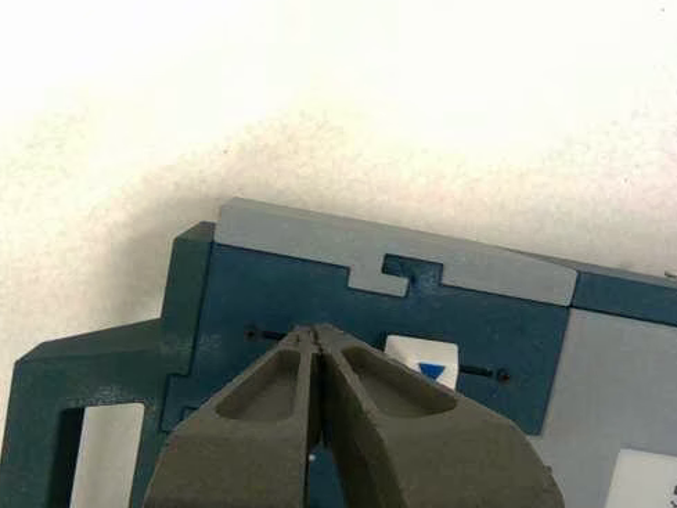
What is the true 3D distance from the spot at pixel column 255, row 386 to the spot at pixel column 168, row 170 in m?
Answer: The distance is about 0.156 m.
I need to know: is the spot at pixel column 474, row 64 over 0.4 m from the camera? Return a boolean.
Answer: false
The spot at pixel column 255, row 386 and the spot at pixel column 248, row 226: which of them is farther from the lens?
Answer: Probably the spot at pixel column 248, row 226.
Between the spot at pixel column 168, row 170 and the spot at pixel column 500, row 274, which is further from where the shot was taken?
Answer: The spot at pixel column 168, row 170 is more distant.
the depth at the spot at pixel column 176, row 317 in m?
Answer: Its depth is about 0.156 m.
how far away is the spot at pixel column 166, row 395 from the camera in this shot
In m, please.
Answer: Estimated at 0.158 m.
